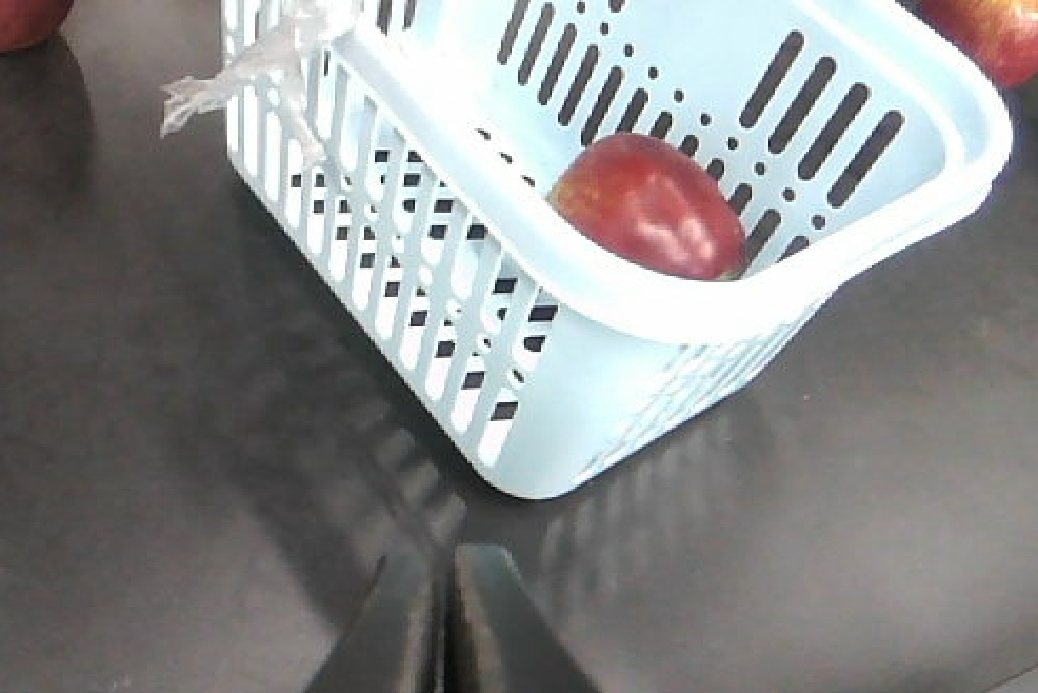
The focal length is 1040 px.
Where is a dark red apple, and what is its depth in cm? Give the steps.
Pixel: (628, 192)
Edge pixels: (574, 158), (744, 260)
Apparent size = sqrt((744 - 574)^2 + (260 - 158)^2) = 198 px
Physical size: about 7.9 cm
Distance from the camera = focal length * physical size / apparent size = 1040 * 7.9 / 198 = 41.5 cm
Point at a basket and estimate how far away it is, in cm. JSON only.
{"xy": [531, 26], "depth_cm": 49.4}
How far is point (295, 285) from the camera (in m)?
0.432
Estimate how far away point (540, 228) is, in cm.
26.9
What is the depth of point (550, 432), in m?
0.345
